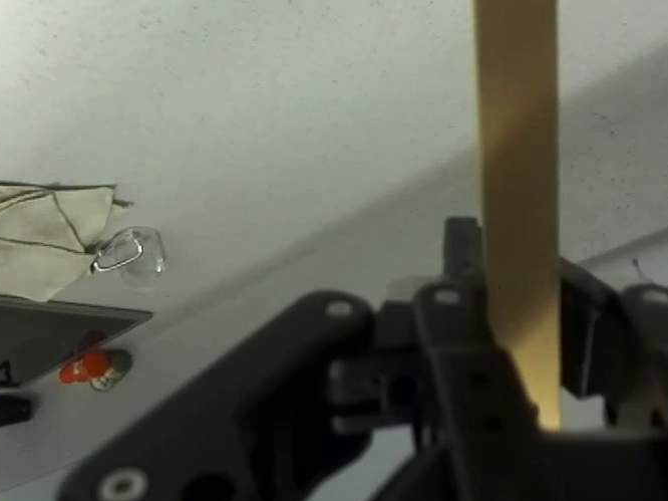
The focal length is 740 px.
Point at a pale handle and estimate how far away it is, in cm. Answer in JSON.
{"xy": [517, 9], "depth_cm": 11.1}
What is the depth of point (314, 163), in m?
0.536
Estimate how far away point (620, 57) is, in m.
0.474
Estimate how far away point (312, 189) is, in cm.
57.2
